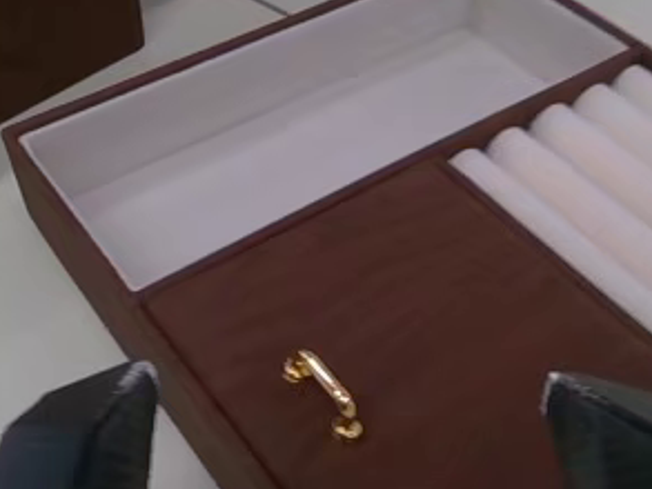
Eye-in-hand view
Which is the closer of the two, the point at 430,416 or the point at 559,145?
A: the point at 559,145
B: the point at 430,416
B
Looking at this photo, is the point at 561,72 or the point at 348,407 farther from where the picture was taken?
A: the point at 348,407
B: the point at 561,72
B
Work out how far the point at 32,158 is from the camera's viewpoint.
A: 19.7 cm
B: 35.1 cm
A
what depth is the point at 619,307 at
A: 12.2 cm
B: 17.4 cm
B
